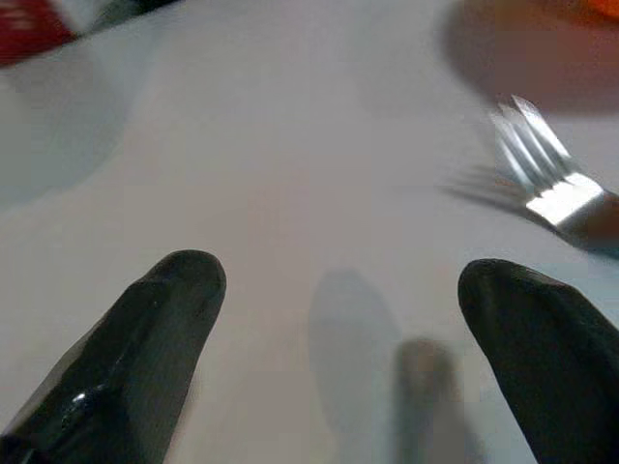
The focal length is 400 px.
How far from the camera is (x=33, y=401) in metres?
0.055

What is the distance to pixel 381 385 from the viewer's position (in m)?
0.123

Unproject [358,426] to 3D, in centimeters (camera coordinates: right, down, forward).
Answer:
(1.3, 5.9, 11.7)

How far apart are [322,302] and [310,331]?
0.040ft

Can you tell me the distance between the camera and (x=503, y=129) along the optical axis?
0.178 meters

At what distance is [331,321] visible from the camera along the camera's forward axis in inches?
5.58

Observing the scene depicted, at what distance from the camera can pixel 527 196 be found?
15.2 centimetres

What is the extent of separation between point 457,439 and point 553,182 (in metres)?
0.105

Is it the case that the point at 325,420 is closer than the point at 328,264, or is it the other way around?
the point at 325,420

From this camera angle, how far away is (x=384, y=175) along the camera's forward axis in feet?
0.600

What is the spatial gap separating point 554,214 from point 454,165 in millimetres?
45

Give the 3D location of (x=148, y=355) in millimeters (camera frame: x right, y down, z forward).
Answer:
(-27, 20, 63)

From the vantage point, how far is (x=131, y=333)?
63 millimetres

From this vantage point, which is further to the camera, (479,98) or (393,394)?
(479,98)

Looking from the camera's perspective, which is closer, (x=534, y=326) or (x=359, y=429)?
(x=534, y=326)

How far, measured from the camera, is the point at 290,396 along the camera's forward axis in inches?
4.95

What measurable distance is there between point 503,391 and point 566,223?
8.4cm
